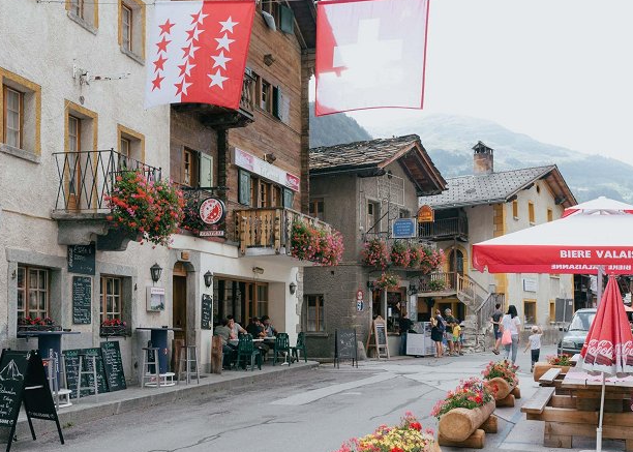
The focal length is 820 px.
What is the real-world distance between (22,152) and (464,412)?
7.92m

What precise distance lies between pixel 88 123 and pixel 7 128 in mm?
2228

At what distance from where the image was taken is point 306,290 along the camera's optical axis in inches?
1167

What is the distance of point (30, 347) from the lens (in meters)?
12.8

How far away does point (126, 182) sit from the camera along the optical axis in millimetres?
13435

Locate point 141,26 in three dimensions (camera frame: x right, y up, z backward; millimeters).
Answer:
(-3626, 4129, -16970)

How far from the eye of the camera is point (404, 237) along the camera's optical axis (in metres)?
29.7

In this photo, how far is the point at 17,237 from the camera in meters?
12.7

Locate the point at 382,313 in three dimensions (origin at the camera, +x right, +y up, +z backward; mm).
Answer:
(2466, -3303, -30941)

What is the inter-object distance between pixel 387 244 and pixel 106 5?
16.8 metres

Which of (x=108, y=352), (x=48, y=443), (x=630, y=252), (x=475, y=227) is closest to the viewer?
(x=630, y=252)

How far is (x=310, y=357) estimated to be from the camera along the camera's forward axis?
28.8 m

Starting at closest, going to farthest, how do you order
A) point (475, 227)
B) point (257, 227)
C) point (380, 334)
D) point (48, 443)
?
point (48, 443) → point (257, 227) → point (380, 334) → point (475, 227)

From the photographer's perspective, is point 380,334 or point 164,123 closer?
point 164,123

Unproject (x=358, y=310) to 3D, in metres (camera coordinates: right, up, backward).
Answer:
(1.47, -2.98, -28.96)

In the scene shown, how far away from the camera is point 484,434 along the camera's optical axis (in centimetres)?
957

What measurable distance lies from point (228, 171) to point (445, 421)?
41.3 feet

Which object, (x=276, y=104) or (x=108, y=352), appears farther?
(x=276, y=104)

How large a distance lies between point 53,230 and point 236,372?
275 inches

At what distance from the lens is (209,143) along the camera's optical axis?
20.1 metres

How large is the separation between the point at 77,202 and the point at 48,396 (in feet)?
17.5

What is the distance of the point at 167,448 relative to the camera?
9756 millimetres

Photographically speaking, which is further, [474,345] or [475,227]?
[475,227]
